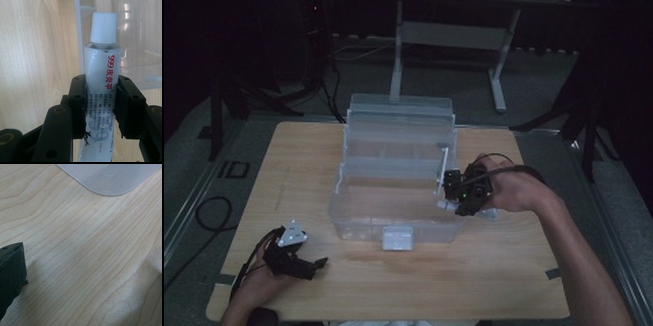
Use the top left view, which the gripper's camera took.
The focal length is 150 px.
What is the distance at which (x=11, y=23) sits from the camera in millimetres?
241

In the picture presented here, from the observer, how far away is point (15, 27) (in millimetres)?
243

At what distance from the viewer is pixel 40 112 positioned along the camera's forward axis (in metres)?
0.29

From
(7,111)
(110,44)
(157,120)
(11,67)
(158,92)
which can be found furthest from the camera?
(158,92)

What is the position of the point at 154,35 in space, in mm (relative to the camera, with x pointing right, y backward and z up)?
(138, -267, 85)

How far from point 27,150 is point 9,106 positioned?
24.6 centimetres

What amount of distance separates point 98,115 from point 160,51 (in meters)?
0.24

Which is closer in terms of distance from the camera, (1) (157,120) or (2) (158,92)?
(1) (157,120)

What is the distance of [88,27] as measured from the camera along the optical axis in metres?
0.25

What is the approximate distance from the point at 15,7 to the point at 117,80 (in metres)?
0.22

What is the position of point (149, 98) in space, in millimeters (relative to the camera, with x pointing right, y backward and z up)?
(145, -305, -36)

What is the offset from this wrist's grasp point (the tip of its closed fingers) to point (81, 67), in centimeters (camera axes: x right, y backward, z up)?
(-1.1, -16.0, 3.2)

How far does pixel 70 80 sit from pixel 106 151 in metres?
0.19

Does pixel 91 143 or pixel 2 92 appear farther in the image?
pixel 2 92

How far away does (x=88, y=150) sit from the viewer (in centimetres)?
10.1

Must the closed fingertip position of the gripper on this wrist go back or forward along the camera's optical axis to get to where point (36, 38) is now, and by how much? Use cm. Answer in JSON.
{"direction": "forward", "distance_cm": 13.8}

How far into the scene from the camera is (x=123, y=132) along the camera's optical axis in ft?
0.27

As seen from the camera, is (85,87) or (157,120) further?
(85,87)

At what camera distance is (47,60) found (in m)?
0.26

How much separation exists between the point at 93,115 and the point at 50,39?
194 mm

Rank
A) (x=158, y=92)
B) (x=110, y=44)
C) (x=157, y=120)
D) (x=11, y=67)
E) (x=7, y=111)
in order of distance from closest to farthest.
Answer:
1. (x=157, y=120)
2. (x=110, y=44)
3. (x=11, y=67)
4. (x=7, y=111)
5. (x=158, y=92)

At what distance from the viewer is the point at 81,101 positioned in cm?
7.6

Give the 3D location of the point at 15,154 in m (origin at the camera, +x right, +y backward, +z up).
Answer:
(-0.023, -0.053, -0.026)

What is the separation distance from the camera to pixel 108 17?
8.0 centimetres

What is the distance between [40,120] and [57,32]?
0.570 ft

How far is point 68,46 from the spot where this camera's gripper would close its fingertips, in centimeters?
16.5

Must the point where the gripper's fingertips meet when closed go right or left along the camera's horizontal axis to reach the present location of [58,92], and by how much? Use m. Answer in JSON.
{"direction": "left", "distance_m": 0.054}
